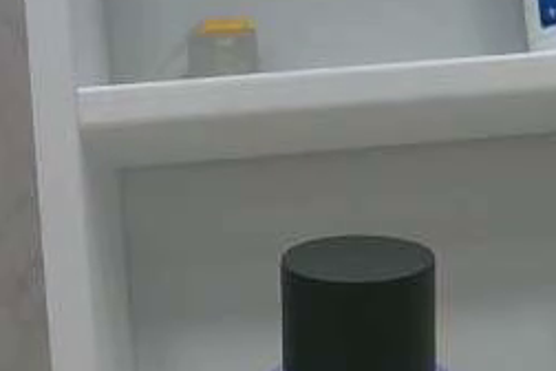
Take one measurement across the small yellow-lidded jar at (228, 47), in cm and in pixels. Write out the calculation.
Actual span ~ 3.2 cm
Edges: (188, 47), (257, 47)
Apparent span = 257 - 188 = 69 px
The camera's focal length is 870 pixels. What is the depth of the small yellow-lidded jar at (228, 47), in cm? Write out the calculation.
Distance from the camera = focal length * actual span / apparent span = 870 * 3.2 / 69 = 40.3 cm
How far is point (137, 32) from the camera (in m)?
0.443
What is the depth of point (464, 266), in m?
0.445
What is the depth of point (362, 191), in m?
0.445
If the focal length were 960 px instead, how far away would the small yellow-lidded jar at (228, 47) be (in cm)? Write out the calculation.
Distance from the camera = focal length * actual span / apparent span = 960 * 3.2 / 69 = 44.5 cm
